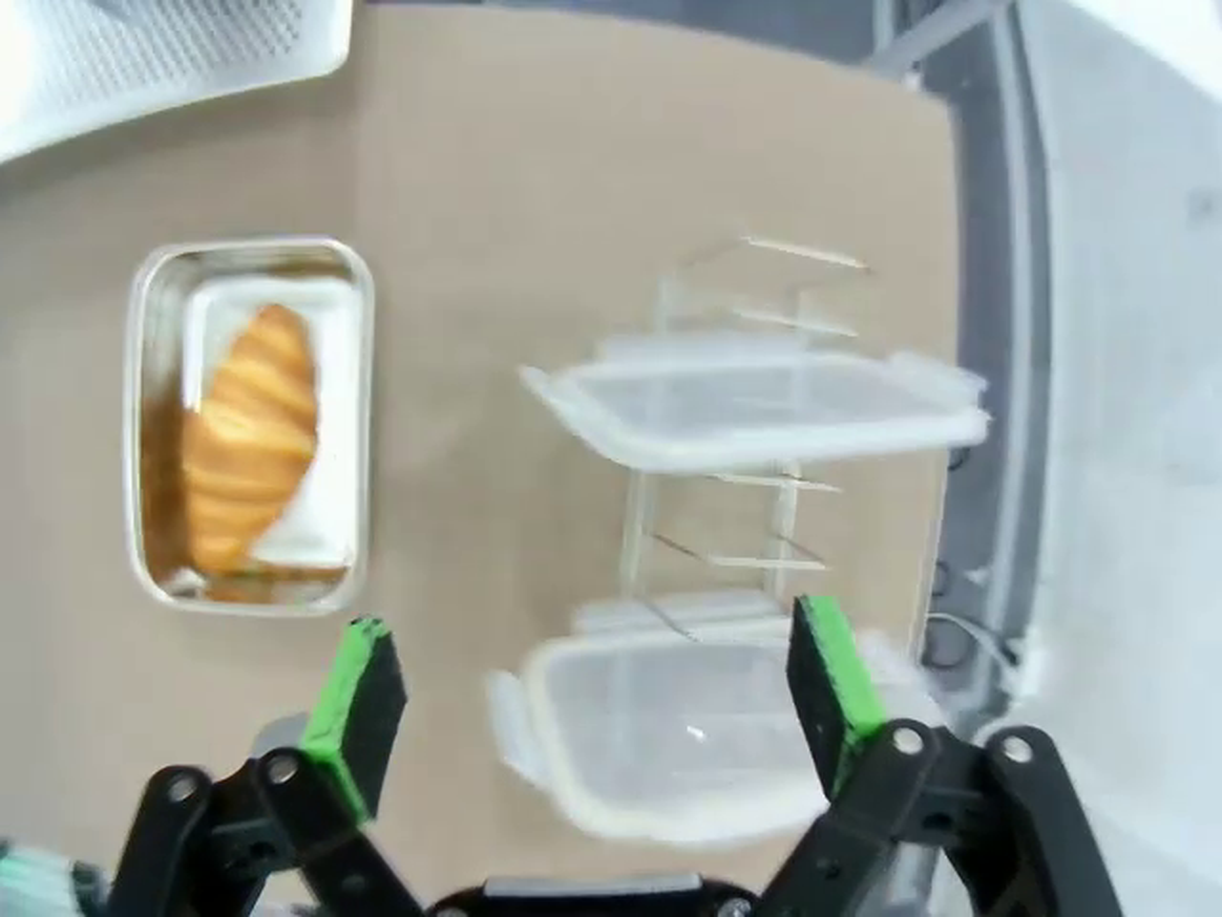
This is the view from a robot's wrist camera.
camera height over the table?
0.385 metres
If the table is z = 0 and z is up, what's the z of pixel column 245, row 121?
0.000 metres
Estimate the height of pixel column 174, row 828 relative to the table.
0.308 metres
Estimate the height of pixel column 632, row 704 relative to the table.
0.072 metres
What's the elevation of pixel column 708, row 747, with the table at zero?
0.108 metres
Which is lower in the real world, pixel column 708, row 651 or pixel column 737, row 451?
pixel column 708, row 651
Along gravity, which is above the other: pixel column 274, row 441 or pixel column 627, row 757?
pixel column 627, row 757
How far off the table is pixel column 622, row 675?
0.049 metres
